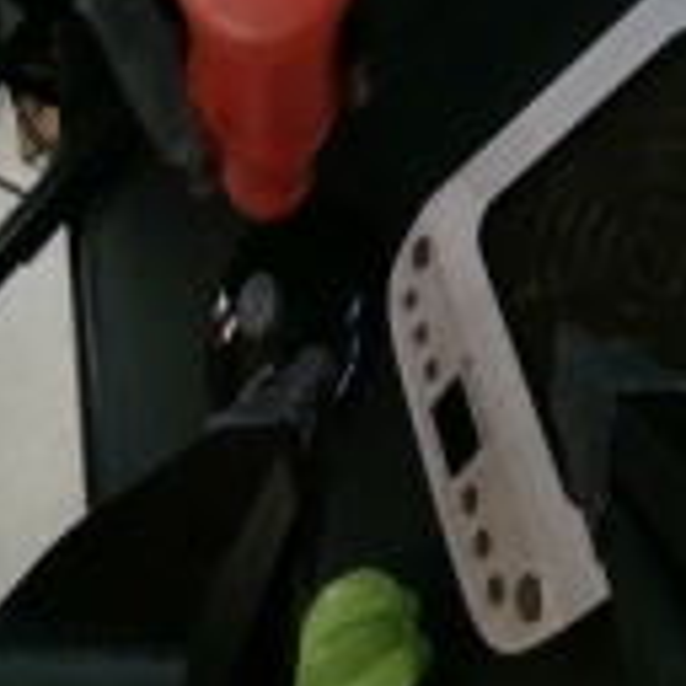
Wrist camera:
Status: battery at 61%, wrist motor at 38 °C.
Point [361, 292] or the point at pixel [640, 276]: which one is nearer the camera?
=> point at pixel [640, 276]
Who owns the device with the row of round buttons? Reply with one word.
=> Unknown
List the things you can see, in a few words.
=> Red tapered object, shiny black round object, white-framed panel with buttons, green object, gripper fingers
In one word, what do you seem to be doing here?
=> Grasping
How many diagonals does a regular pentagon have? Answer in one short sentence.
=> A regular pentagon has five diagonals.
Could you tell me how far apart point [420, 66] and the point at pixel [640, 276] really are, in centimetres? Roughly is fine. Leave out the unit.
=> 15
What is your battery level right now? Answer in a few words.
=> It's at 61%
